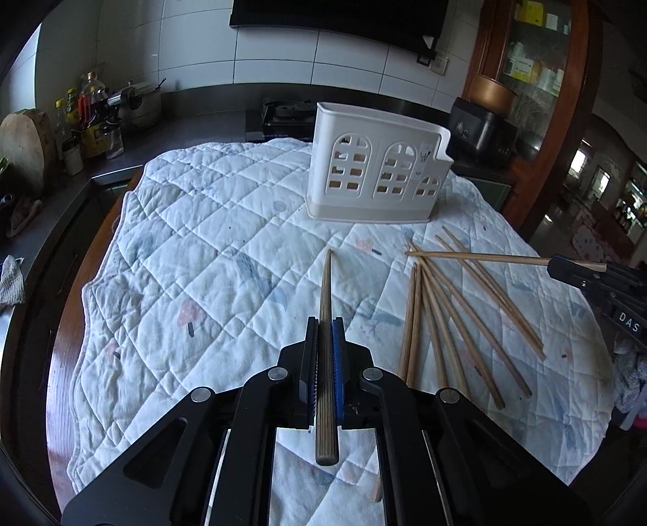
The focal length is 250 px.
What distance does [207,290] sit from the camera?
0.731 feet

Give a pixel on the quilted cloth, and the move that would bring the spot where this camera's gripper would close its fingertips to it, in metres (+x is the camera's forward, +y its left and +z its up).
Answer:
[210,251], offset (0.129, 0.130, 0.046)

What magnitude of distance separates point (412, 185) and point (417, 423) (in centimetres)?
30.9

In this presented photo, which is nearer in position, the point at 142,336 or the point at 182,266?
the point at 142,336

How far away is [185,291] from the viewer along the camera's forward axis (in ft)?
0.712

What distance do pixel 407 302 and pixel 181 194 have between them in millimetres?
353

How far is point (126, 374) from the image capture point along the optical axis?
0.146 metres

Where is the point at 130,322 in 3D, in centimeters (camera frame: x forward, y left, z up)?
(17.8, 18.8, -5.8)

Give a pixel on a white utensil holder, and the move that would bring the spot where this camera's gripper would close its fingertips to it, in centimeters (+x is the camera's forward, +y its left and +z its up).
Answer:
(374,170), offset (15.1, -5.7, 14.4)

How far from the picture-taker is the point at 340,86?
909 mm

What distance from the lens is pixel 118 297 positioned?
0.612ft

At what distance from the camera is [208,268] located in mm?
241

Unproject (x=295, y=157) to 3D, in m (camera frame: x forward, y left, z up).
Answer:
(0.457, 0.061, 0.204)

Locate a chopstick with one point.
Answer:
(477,256)

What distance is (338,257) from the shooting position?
28.0 cm

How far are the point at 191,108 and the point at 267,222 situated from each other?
86.7 centimetres

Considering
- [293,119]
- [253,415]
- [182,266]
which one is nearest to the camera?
[253,415]

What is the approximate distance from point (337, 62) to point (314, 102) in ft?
0.717

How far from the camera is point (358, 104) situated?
0.963m

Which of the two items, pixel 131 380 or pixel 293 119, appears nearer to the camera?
pixel 131 380
